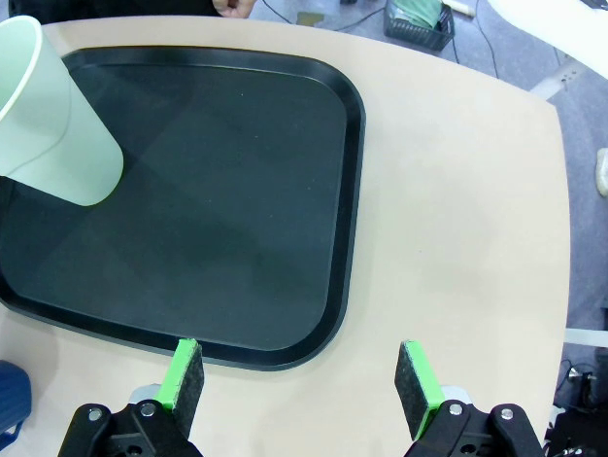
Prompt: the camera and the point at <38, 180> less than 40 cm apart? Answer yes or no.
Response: Yes.

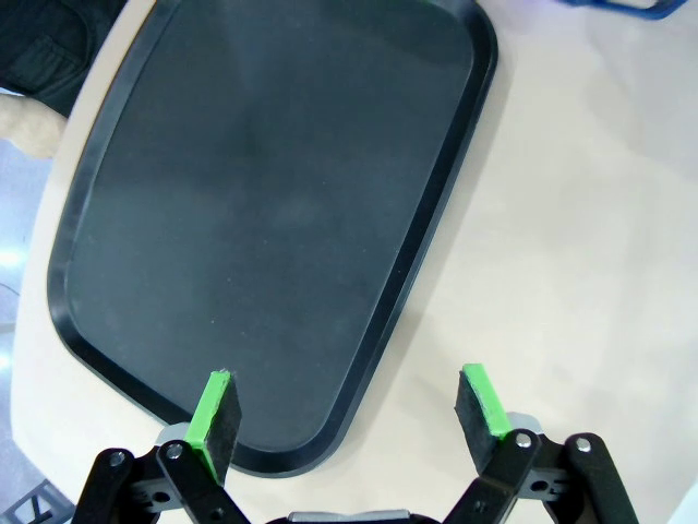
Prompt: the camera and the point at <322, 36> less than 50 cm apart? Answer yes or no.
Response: Yes.

